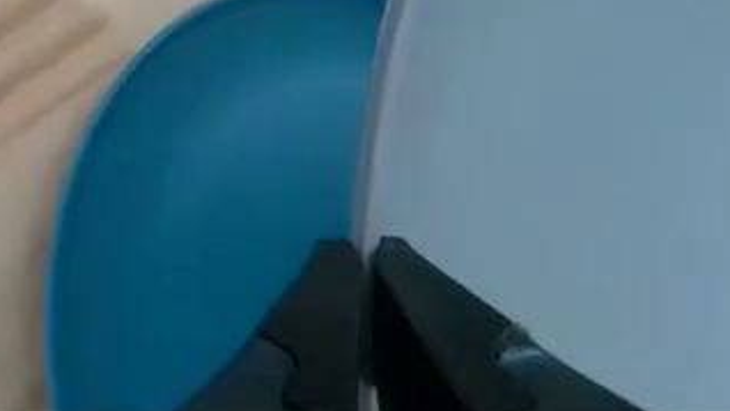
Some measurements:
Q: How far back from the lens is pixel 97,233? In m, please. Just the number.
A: 0.21
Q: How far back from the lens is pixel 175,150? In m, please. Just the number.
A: 0.23
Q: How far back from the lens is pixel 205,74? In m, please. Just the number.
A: 0.25
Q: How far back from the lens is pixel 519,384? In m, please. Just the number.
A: 0.07
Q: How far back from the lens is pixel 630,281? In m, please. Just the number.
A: 0.18
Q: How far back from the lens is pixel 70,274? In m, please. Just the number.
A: 0.20
